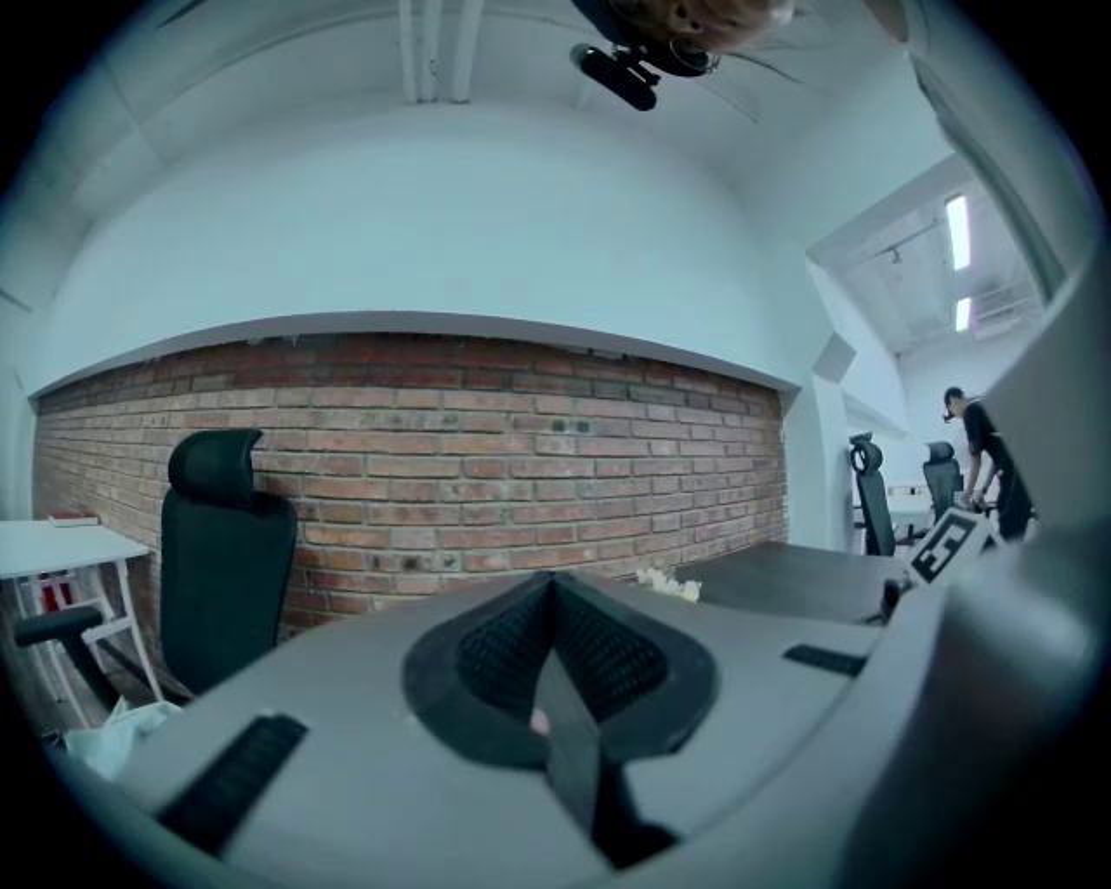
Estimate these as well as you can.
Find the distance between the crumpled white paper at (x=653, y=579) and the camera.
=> approx. 19.6 inches
